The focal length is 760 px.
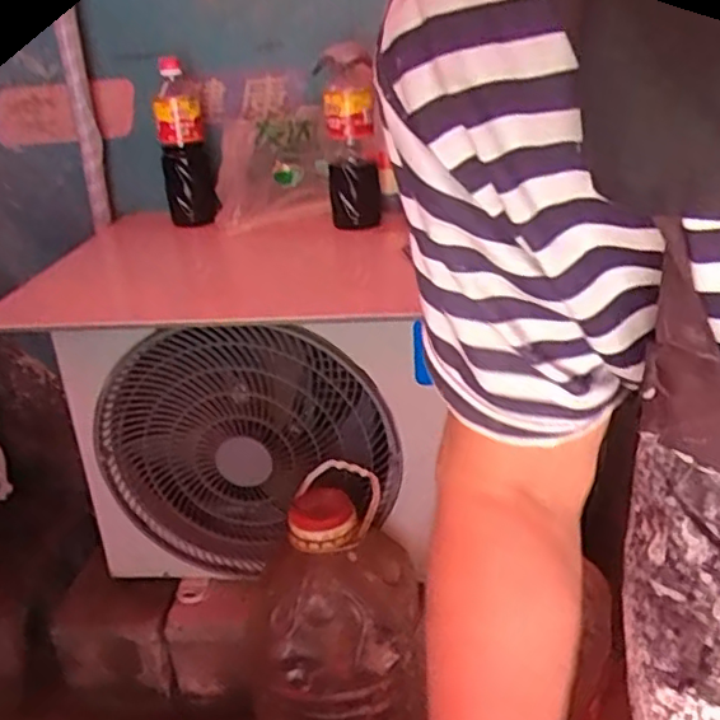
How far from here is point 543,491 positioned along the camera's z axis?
1.261ft

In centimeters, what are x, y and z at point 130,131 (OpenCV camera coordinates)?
(-33.4, -33.2, 110.1)

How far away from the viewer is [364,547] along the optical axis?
96.8cm

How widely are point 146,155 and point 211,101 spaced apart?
126 mm

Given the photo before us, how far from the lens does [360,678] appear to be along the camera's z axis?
94.6 cm

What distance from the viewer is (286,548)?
1.04 m

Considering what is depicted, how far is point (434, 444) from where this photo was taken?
3.698 ft

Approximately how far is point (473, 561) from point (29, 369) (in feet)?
3.81

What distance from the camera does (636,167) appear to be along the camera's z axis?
0.21 meters

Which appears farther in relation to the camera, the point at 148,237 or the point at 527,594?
the point at 148,237

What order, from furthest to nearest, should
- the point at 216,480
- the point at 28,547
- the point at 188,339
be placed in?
the point at 28,547, the point at 216,480, the point at 188,339

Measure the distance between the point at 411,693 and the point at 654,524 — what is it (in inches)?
21.26

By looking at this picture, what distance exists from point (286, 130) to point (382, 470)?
523mm

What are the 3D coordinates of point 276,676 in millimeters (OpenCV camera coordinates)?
(-106, 402, 964)

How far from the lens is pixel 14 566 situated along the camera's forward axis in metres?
1.41

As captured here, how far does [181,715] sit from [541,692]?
1034mm

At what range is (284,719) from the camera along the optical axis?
97.3cm

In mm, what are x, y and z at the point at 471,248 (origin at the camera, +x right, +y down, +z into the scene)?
(39, -39, 263)

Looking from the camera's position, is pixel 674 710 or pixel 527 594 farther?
pixel 674 710

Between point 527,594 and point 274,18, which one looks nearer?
point 527,594

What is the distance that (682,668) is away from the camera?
0.51 meters

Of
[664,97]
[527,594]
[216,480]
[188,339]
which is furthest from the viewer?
[216,480]

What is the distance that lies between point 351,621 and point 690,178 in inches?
33.29
